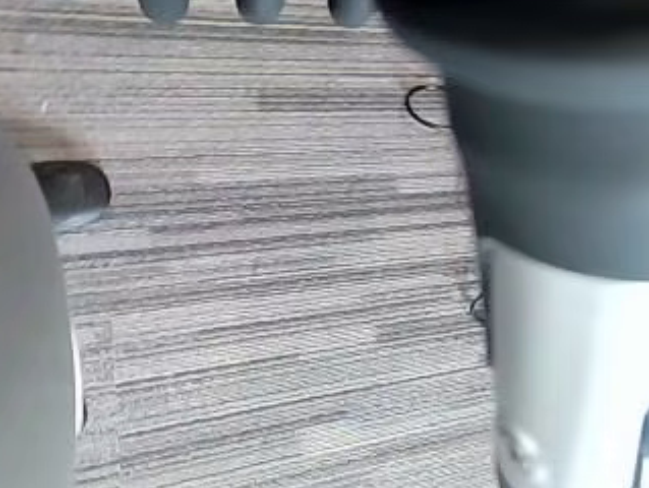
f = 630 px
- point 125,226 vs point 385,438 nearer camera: point 125,226
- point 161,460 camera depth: 0.648m
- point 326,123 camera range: 0.701m
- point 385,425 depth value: 0.777m
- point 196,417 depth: 0.663m
